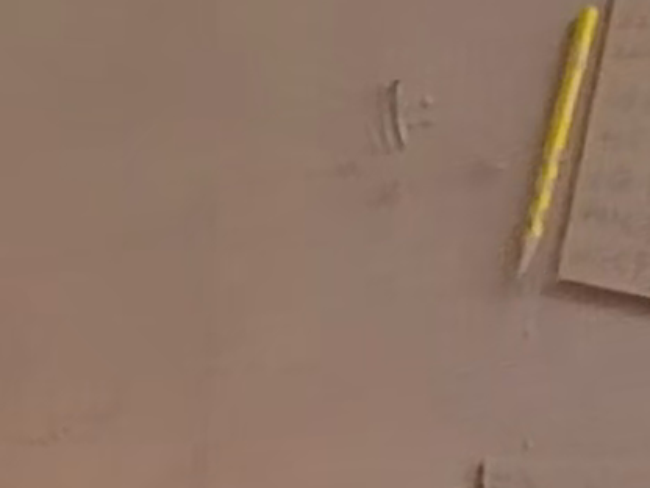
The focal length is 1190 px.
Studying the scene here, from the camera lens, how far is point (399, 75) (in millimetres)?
499

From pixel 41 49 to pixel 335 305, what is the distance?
162mm

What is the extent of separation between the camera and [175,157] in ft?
1.631

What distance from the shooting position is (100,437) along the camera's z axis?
47.6 centimetres

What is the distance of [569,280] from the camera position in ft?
1.551

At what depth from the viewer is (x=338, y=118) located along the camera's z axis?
49.6cm

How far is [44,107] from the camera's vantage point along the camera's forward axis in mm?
509

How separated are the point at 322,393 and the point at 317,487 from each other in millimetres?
37

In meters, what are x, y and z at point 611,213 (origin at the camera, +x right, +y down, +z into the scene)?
(0.116, -0.012, 0.478)

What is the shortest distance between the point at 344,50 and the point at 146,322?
0.449ft

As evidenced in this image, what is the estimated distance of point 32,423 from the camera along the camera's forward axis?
48.0cm

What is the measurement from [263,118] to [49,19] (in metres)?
0.099

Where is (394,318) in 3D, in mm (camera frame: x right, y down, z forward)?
(28, 30, 475)

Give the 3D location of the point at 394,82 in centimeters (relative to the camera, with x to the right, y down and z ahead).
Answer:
(2.9, -6.5, 49.8)

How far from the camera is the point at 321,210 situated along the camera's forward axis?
48.5 centimetres

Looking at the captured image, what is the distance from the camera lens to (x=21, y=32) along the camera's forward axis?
0.516 meters

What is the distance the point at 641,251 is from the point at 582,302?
0.032m

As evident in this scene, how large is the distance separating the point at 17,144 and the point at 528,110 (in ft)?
0.686
